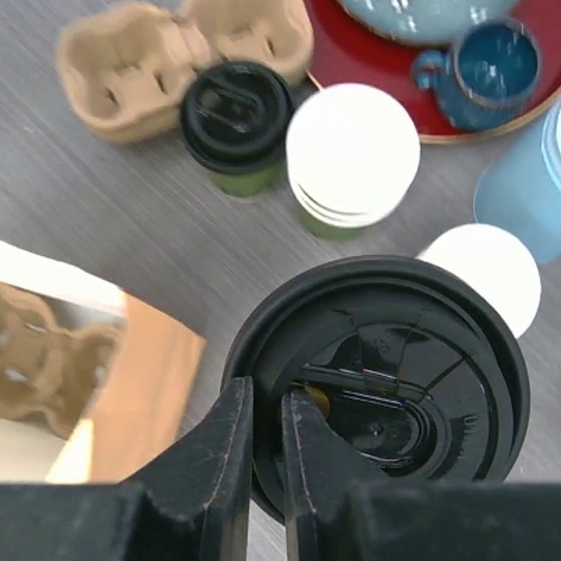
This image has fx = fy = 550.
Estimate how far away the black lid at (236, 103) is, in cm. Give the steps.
Actual size ≈ 8.3 cm
Opposite edges: (236, 61), (236, 173)
Apparent size = 173 - 61 = 112 px
Distance = focal length × actual size / apparent size = 550 × 8.3 / 112 = 40.8 cm
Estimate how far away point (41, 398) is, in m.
0.438
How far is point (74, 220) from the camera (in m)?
0.507
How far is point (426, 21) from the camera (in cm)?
51.0
